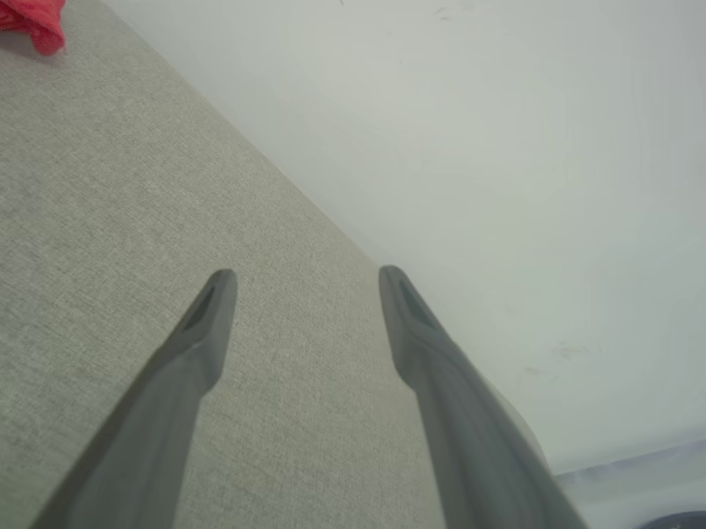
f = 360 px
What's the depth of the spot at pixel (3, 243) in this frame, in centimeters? Approximately 15.0 cm.
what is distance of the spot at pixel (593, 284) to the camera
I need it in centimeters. About 73.8 cm from the camera.
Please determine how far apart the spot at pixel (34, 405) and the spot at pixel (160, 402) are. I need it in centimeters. I'd say 12.2 cm.
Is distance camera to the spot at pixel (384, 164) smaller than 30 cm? no
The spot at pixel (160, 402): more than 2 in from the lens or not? yes
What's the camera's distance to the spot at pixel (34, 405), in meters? Roughly 0.135 m from the viewpoint.
